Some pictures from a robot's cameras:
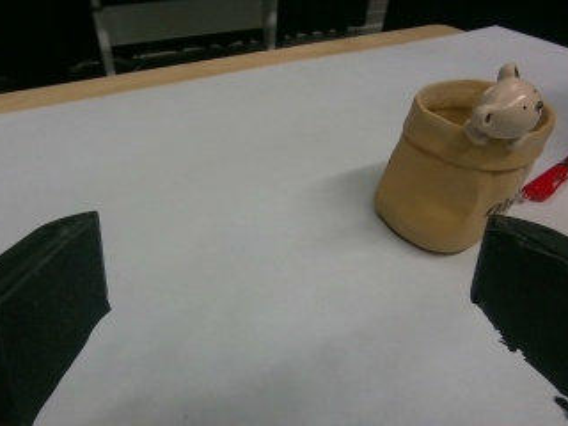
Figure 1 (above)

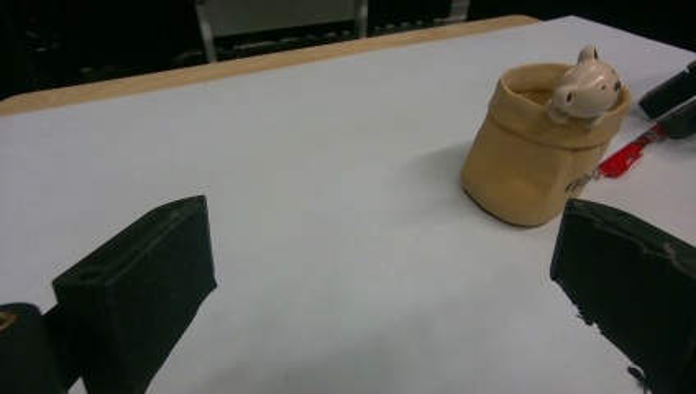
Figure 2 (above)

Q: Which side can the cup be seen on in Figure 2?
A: right
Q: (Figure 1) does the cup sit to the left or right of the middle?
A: right
